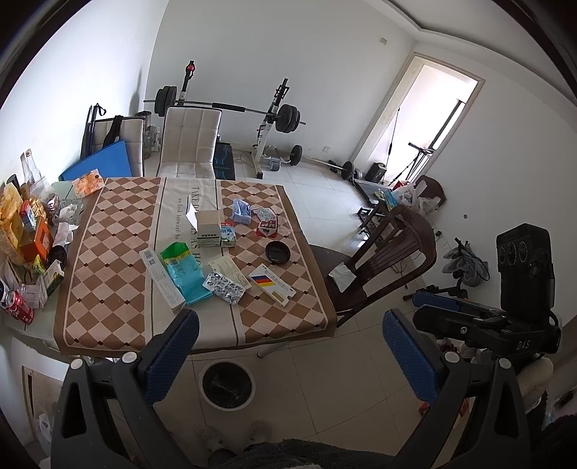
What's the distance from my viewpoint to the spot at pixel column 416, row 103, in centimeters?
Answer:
239.8 cm, roughly.
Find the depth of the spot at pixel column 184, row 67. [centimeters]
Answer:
Roughly 151.9 cm.
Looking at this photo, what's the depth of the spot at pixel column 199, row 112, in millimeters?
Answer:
1173 mm or so.
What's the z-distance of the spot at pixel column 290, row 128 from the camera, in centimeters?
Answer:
It's 205.0 cm away.
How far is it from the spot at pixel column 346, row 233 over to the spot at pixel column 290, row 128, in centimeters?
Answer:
Looks like 123.9 cm.
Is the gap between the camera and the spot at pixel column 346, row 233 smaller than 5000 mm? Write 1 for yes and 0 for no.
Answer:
1
